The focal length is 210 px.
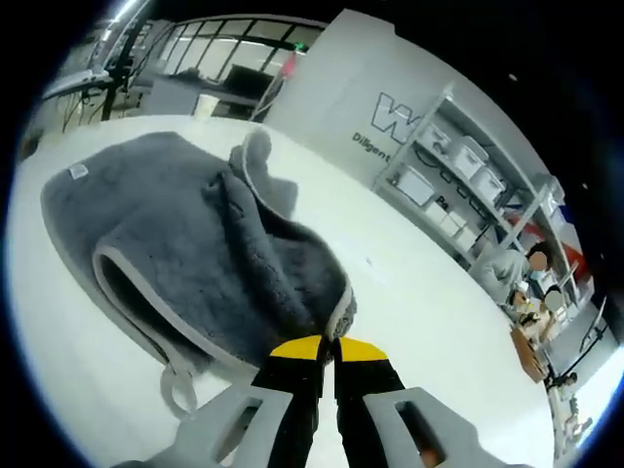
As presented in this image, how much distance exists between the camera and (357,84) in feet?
6.40

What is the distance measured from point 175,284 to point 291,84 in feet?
9.28

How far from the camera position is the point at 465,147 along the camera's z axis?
139.5 cm

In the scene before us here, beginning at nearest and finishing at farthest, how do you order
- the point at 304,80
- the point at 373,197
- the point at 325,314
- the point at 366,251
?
the point at 325,314
the point at 366,251
the point at 373,197
the point at 304,80

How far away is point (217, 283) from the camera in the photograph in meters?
0.14

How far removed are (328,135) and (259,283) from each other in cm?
258.4

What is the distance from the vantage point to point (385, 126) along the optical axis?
211.6cm

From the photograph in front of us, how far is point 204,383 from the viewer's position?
0.334 feet

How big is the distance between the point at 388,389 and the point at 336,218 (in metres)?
0.39

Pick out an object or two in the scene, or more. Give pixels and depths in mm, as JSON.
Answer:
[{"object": "towel", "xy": [195, 249], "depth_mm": 152}]

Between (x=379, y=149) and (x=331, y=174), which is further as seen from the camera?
(x=379, y=149)

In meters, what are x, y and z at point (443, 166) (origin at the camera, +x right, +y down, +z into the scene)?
(1.450, -0.924, 2.075)

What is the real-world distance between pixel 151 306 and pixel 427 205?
2381 millimetres

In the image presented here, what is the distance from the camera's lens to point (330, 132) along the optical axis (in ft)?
7.59

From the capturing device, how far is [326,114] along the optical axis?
7.266 feet

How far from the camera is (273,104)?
2.22 meters

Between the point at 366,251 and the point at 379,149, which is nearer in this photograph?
the point at 366,251

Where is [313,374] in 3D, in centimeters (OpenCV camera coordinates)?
(-0.4, 5.1, 6.8)
